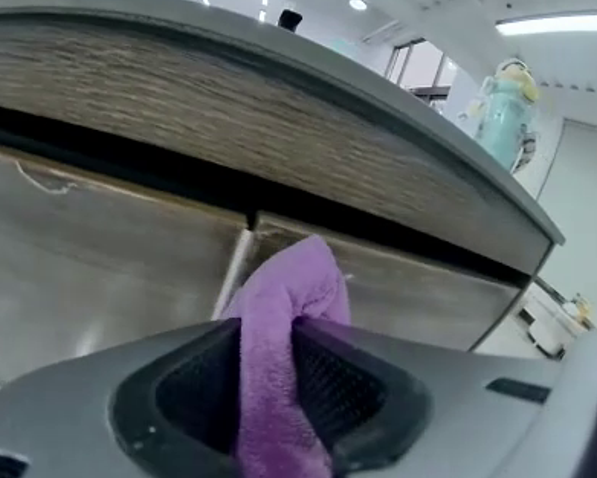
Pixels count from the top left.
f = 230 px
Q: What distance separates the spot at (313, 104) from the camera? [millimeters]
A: About 96 millimeters.
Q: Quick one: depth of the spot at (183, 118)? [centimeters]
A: About 8.5 centimeters.
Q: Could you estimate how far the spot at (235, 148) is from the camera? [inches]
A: About 3.9 inches.
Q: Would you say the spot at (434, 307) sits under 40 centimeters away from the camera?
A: Yes.
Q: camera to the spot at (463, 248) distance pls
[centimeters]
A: About 17.8 centimeters.
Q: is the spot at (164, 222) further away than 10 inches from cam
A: No.
